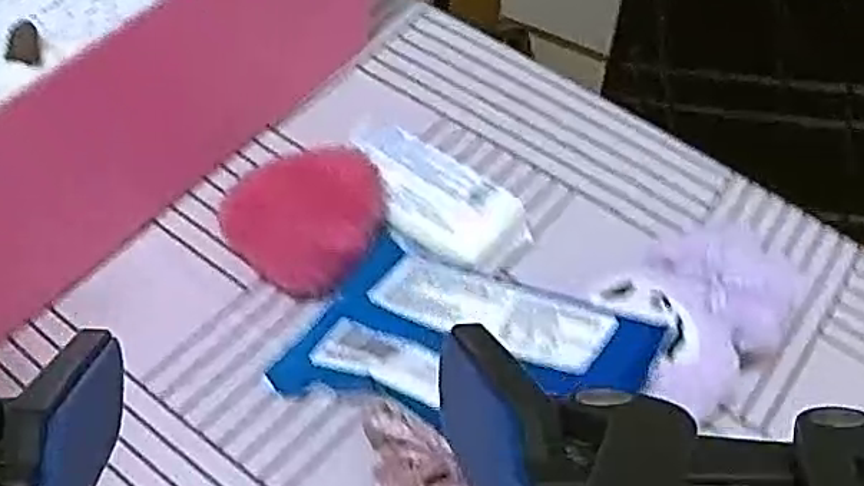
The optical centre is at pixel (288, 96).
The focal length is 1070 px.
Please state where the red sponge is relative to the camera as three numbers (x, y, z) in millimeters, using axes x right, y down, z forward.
[11, 39, 400]
